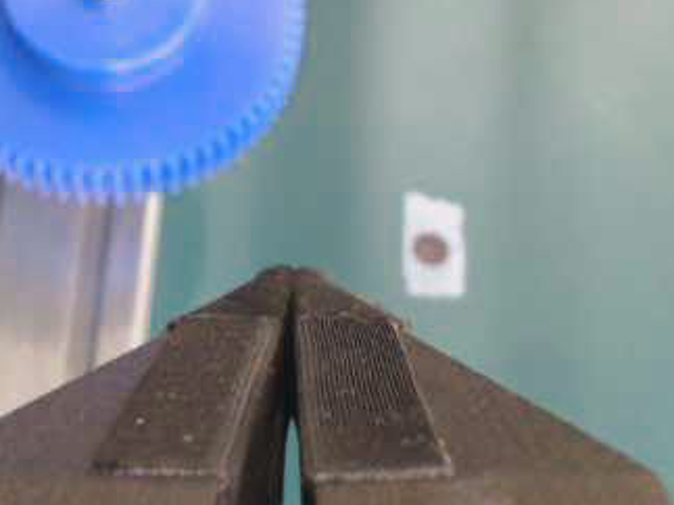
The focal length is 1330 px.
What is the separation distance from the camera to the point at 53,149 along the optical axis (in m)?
0.32

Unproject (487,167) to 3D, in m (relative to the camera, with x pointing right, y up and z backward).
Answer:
(0.045, 0.025, -0.396)

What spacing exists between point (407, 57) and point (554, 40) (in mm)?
47

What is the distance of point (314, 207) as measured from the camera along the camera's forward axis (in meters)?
0.39

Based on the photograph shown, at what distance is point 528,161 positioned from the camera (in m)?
0.40

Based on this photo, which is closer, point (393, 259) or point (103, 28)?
point (103, 28)

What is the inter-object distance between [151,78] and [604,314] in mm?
151

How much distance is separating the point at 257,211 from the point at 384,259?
3.9 centimetres

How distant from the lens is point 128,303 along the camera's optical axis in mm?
358

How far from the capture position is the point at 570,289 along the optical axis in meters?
0.39

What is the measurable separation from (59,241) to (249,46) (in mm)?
81

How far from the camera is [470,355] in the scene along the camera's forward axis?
0.38m

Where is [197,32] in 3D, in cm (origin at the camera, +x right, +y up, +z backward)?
(-3.4, 5.4, -32.6)

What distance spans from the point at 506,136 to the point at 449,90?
22 mm

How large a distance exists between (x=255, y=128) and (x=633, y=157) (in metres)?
0.13

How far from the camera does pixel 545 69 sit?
1.347ft

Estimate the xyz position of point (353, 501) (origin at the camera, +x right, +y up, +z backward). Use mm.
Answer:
(1, -16, -83)

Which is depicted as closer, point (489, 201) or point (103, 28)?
point (103, 28)

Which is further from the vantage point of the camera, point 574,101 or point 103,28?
point 574,101

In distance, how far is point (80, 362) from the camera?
0.35m

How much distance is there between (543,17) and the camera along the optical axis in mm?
417
